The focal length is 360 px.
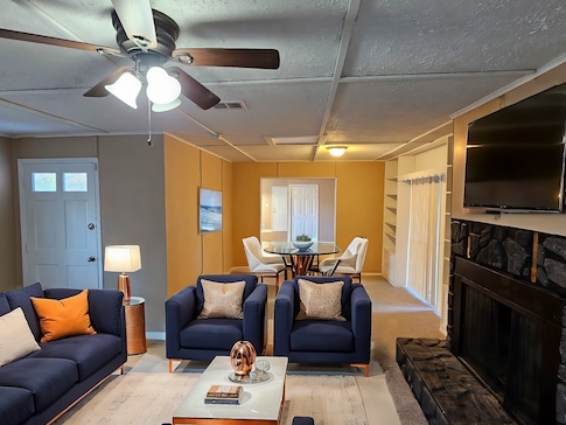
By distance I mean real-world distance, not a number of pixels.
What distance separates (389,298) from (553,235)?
4.06 meters

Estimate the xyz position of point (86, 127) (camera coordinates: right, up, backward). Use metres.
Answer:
(-2.17, 0.93, -3.94)

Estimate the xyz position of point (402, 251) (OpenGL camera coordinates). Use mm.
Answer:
(2163, -716, -6572)

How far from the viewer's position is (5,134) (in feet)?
14.1

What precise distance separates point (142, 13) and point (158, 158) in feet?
10.4

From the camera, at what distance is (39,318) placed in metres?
3.06

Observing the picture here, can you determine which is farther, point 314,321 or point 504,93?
point 314,321

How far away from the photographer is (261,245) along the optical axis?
23.9 ft

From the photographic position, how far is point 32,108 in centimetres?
305

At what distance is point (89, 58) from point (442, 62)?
78.6 inches

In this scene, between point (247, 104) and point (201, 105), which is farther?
point (247, 104)

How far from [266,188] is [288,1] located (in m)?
6.67

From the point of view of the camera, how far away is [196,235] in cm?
541

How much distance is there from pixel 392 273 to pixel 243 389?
509cm

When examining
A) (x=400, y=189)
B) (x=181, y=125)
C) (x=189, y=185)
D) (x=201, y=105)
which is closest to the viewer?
(x=201, y=105)

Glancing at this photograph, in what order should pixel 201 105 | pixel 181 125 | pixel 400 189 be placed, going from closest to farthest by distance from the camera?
pixel 201 105
pixel 181 125
pixel 400 189

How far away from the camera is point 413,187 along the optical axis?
609 centimetres

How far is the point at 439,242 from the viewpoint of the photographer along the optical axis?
5.05 metres

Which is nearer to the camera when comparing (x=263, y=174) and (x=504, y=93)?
(x=504, y=93)

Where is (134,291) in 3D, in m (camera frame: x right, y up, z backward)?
(-1.78, -0.95, -4.26)

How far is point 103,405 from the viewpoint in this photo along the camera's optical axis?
9.14 feet

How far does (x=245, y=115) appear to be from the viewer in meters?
3.31

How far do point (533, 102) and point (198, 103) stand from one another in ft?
6.35
